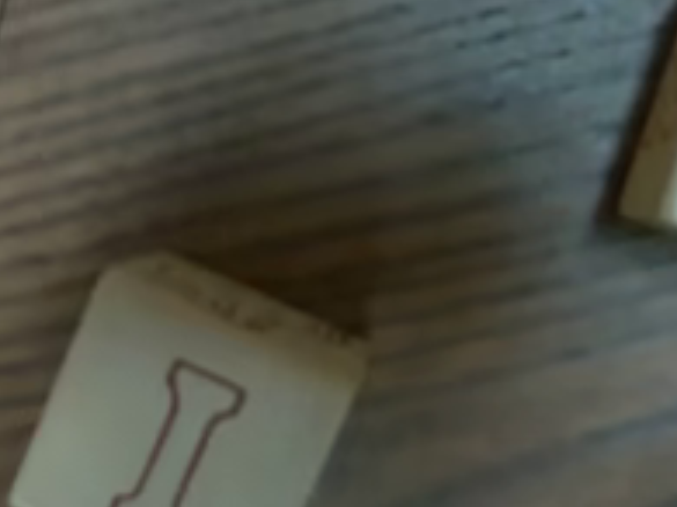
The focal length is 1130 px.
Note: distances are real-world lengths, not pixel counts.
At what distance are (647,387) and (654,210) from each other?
0.111 ft

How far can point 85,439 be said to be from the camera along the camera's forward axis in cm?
12.1

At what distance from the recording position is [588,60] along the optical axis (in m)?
0.145

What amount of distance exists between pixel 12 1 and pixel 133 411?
0.063 metres

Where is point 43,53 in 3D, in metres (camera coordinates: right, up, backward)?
(-0.040, 0.027, -0.150)

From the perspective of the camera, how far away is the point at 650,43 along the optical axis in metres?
0.145

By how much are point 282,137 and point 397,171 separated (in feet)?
0.051

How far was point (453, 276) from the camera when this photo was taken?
148mm

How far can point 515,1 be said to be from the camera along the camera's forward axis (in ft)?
0.477

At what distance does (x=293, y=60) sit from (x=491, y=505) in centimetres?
6.3

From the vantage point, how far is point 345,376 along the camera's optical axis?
12.2 cm

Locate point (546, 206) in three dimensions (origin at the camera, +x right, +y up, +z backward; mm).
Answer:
(26, 6, -147)

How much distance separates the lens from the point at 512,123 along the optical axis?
0.479 feet

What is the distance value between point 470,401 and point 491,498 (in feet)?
0.043

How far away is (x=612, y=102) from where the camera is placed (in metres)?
0.145

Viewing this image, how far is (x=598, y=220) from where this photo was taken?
14.6cm

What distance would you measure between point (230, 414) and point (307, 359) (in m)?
0.010

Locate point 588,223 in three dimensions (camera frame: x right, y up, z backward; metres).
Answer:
(0.032, 0.004, -0.146)
